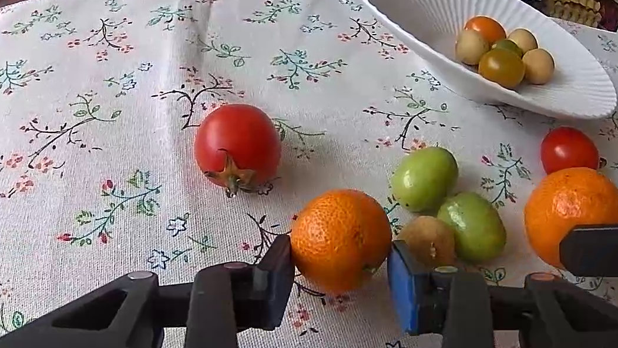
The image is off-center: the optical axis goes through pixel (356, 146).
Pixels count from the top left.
(1) How is the mandarin positioned relative to the camera? Give its x, y, z in meters, where the axes are x forward, y left, z up.
Solution: 0.135, -0.001, -0.029
